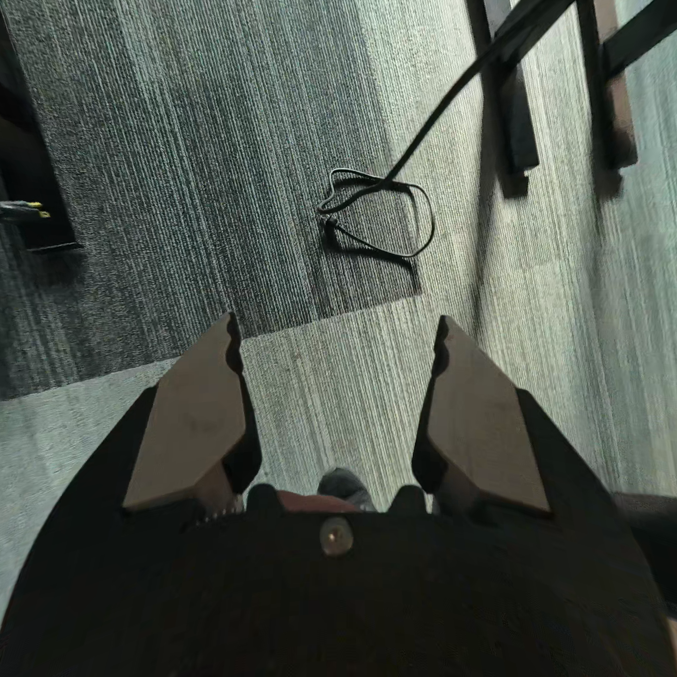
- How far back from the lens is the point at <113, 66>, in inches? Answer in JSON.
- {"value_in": 21.2}
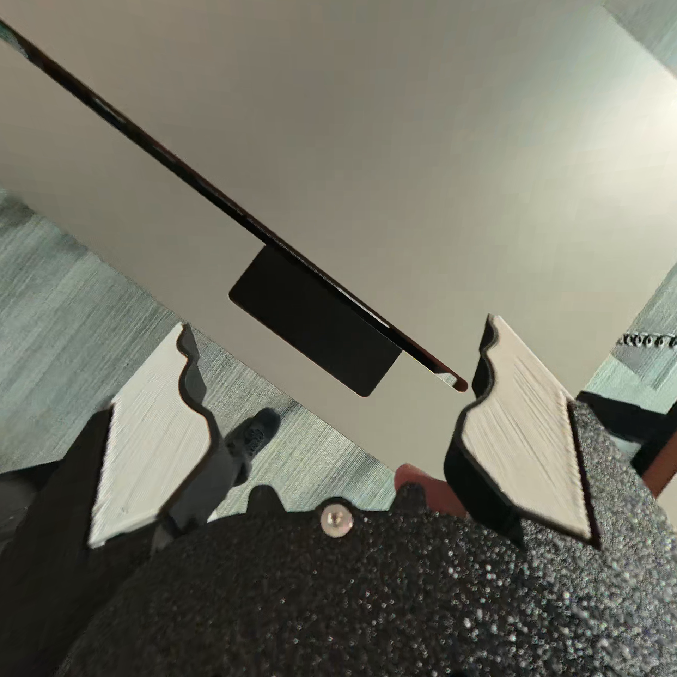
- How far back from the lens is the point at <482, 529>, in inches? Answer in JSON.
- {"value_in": 2.0}
